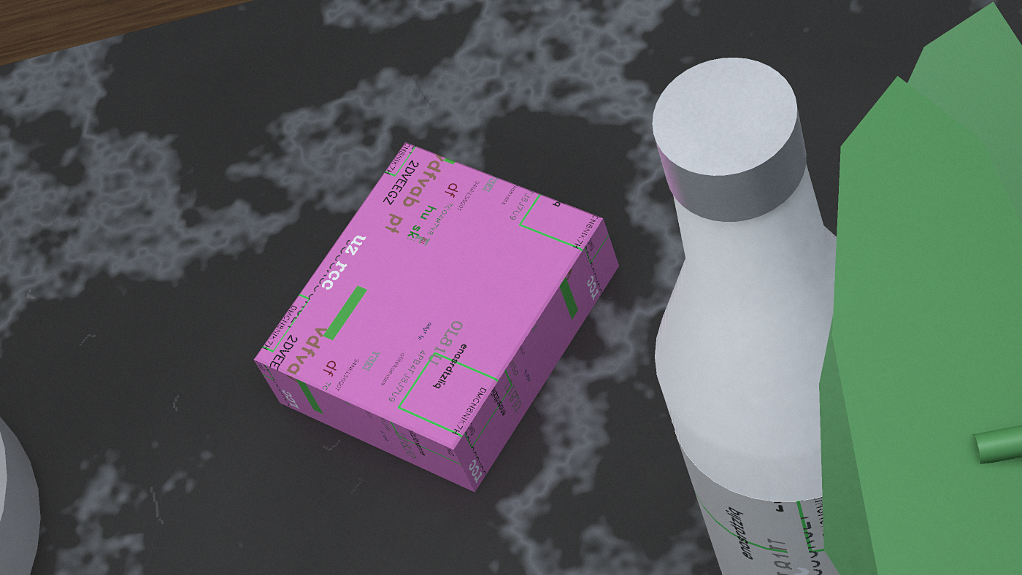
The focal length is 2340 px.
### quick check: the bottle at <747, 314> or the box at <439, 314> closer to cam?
The bottle.

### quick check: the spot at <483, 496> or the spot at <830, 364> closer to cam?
The spot at <830, 364>.

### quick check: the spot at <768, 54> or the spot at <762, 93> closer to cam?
The spot at <762, 93>.

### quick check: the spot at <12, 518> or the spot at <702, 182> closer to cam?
The spot at <702, 182>.

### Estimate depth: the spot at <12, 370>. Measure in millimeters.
777 millimetres.

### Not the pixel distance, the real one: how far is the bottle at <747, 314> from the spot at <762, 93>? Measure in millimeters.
58 millimetres.

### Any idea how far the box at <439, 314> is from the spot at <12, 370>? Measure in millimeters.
158 millimetres.

